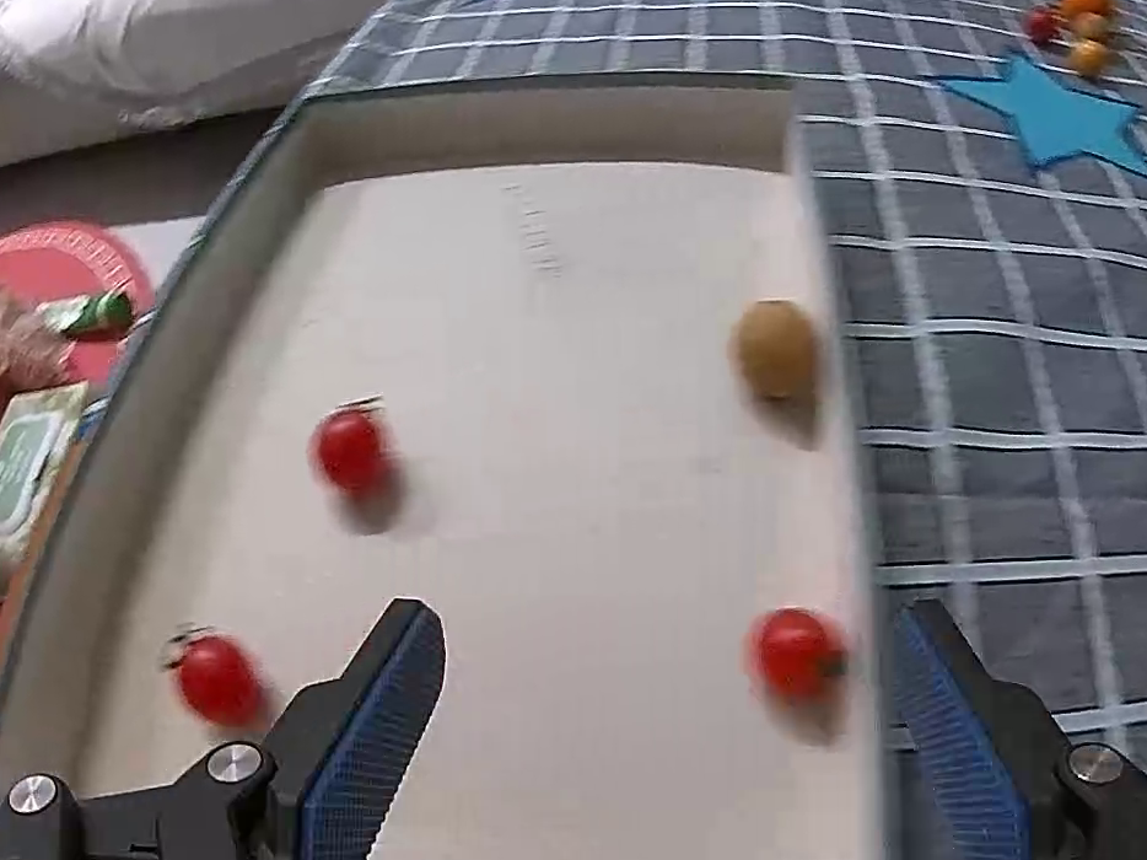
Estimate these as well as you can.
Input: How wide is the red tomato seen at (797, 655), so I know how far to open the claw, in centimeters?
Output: 1.8 centimeters
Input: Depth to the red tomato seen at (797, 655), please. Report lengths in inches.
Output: 6.1 inches
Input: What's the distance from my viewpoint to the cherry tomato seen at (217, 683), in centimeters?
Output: 14.5 centimeters
